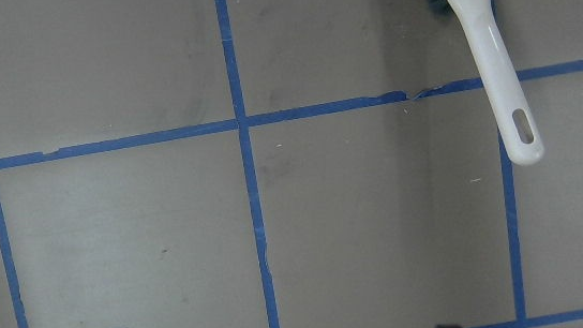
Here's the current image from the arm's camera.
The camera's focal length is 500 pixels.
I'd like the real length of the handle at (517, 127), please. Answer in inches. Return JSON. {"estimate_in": 4.7}
